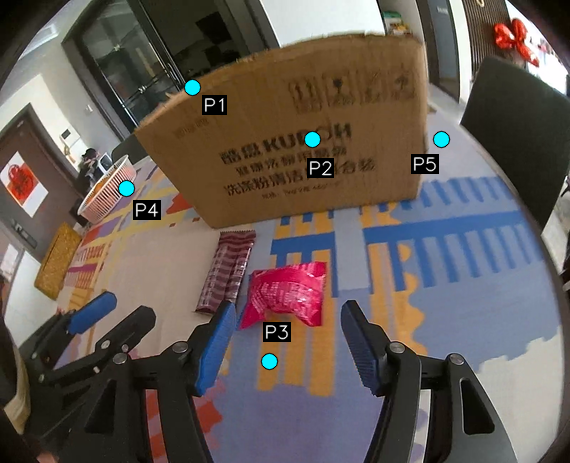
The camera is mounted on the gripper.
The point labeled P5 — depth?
230 mm
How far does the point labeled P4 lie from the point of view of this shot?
517 mm
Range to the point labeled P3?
152 mm
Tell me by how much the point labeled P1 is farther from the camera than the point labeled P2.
68 mm
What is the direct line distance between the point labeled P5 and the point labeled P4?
764 mm
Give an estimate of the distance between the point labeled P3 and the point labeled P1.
325 mm
